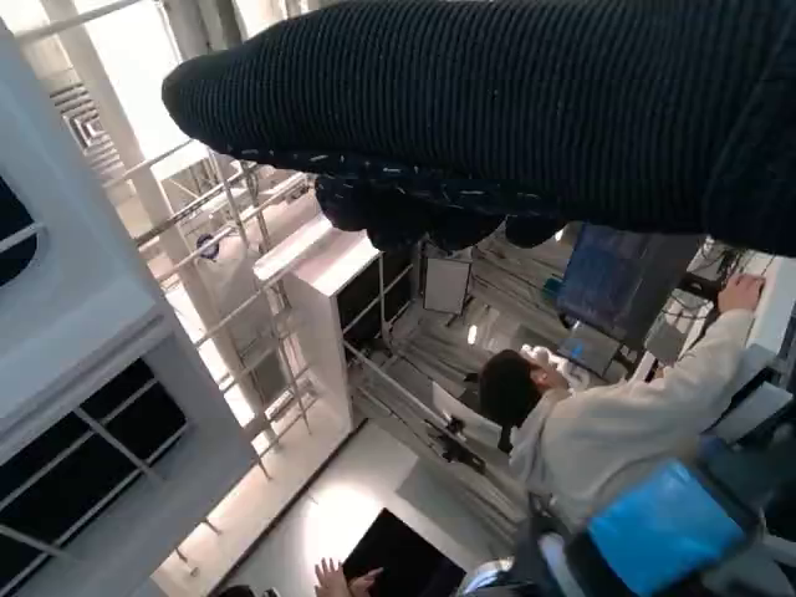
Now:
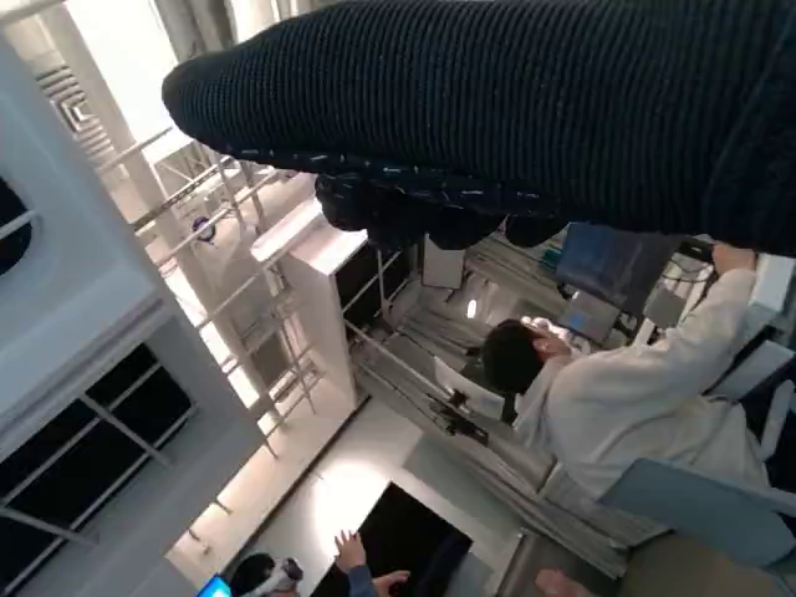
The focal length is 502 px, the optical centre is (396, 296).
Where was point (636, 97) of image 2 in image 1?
on the gripper
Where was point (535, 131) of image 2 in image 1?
on the gripper
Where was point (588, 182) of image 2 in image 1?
on the gripper
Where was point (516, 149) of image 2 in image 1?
on the gripper
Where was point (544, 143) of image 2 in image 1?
on the gripper
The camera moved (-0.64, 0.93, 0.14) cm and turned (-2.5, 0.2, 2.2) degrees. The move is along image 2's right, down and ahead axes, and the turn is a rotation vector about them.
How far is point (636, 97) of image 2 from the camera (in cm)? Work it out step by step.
Match in image 1: it moves with the camera, so can't triangulate
Estimated depth: about 6.0 cm
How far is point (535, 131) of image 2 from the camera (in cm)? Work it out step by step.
Match in image 1: it moves with the camera, so can't triangulate
Estimated depth: about 6.6 cm
